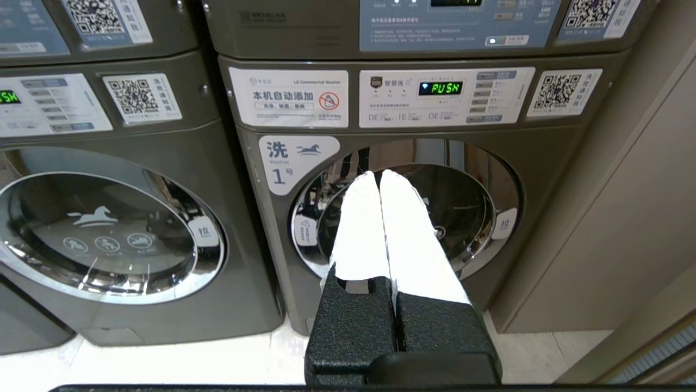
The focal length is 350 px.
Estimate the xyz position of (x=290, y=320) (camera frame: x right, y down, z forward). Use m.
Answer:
(-0.214, 0.446, 1.258)

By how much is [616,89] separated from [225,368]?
1.29 metres

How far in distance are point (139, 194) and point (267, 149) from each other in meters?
0.31

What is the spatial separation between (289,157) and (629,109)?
0.64 meters

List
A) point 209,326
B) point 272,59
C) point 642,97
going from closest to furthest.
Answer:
point 272,59, point 642,97, point 209,326

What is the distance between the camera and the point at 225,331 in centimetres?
117.6

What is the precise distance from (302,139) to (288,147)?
0.03m

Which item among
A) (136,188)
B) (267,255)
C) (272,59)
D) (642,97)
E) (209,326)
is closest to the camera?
(272,59)

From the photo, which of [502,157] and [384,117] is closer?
[384,117]

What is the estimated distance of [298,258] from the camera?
89.3 centimetres

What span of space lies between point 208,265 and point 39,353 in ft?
2.69

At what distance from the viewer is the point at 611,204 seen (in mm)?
797

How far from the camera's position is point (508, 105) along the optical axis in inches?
23.51

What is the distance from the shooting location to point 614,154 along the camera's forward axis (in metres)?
0.70

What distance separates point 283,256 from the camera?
2.942 ft

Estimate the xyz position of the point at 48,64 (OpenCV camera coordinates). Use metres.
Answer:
(-0.454, -0.197, 0.529)

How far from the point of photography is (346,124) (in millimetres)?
611

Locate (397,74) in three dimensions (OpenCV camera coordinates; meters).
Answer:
(0.073, -0.186, 0.546)

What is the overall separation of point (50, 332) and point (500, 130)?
1460mm

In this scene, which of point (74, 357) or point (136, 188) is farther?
point (74, 357)

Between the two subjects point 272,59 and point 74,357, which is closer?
point 272,59

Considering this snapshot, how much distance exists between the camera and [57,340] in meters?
1.18

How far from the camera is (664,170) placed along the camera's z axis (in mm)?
729
